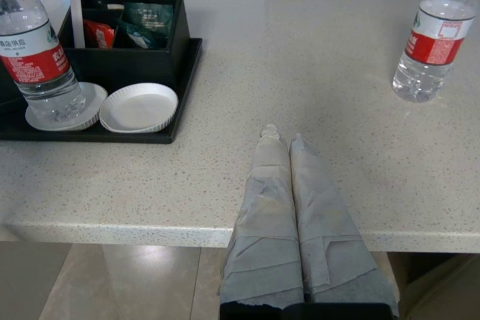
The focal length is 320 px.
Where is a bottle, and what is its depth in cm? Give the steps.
Pixel: (447, 12)
Edge pixels: (411, 30), (457, 49)
Apparent size = √((457 − 411)² + (49 − 30)²) = 50 px
Real size ≈ 6.1 cm
Depth = focal length × real size / apparent size = 320 × 6.1 / 50 = 39.0 cm
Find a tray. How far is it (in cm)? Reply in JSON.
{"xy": [6, 127], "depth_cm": 41.3}
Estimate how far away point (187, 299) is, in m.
0.995
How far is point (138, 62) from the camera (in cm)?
44.0
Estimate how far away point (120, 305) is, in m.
0.990
